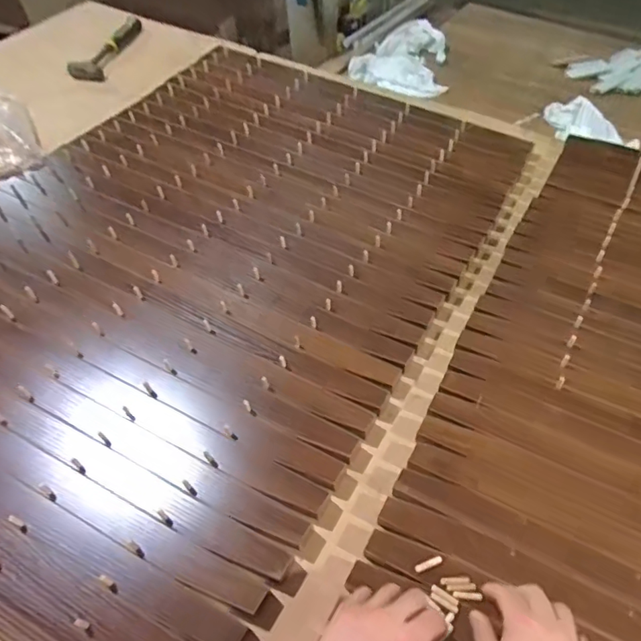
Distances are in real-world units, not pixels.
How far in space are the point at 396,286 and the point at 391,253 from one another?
54mm

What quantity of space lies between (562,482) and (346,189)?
0.610 meters

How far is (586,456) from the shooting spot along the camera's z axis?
552 mm

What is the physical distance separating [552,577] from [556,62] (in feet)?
7.543

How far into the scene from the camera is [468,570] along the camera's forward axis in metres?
0.473

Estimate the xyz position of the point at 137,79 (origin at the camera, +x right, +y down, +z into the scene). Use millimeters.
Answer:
(-432, -575, 1303)

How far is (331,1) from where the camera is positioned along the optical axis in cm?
217.2

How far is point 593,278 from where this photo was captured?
2.348ft

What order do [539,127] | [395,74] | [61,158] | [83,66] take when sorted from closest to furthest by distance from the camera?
[61,158], [83,66], [539,127], [395,74]

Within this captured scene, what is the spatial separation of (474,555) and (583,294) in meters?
0.423

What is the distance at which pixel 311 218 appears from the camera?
84.1 centimetres

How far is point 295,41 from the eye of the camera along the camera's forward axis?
7.366 feet

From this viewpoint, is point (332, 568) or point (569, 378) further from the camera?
point (569, 378)

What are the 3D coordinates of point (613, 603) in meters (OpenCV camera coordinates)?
(0.303, 0.292, 0.444)

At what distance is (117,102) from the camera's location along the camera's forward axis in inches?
50.16

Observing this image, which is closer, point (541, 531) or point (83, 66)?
point (541, 531)

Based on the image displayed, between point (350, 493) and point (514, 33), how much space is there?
2.357m

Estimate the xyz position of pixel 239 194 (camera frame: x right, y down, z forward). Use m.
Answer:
(-0.134, -0.212, 0.884)

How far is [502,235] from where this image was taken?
84.1 cm

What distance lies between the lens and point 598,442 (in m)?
0.558

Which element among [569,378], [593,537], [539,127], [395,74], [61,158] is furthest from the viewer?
[395,74]

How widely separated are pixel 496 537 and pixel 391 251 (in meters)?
0.472
